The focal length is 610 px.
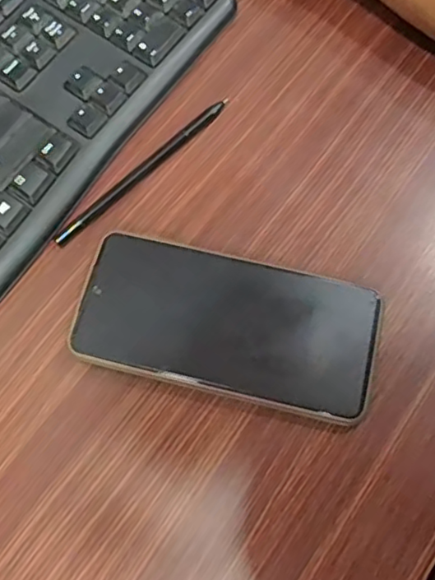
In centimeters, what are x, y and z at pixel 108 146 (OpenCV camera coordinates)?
(-6.7, -8.8, 37.4)

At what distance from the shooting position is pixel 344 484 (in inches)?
12.63

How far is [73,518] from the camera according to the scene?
1.047 feet

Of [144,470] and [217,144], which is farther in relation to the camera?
[217,144]

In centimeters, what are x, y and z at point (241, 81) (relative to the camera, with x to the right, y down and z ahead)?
(1.6, -13.7, 39.8)

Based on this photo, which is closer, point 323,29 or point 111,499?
point 111,499

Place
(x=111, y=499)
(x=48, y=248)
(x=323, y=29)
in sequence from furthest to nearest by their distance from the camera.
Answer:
(x=323, y=29) → (x=48, y=248) → (x=111, y=499)

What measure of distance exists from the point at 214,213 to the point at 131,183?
0.054 m

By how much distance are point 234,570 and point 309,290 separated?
5.89 inches

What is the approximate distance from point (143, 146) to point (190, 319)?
11.6 centimetres

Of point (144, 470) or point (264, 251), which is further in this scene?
point (264, 251)

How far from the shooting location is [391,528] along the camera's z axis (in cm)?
31.4

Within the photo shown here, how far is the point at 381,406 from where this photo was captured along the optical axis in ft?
1.091

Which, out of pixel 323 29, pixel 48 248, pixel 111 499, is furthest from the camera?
pixel 323 29

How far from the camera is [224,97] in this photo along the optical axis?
392mm

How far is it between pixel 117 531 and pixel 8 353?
4.47 inches

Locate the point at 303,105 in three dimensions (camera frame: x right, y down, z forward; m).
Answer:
(0.056, -0.120, 0.396)

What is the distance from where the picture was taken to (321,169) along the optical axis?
380 mm

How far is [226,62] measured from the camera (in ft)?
1.315

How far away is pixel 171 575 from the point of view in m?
0.310

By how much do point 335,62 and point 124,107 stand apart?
14.4 centimetres

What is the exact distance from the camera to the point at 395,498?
31.8 centimetres

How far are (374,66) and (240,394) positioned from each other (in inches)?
9.26
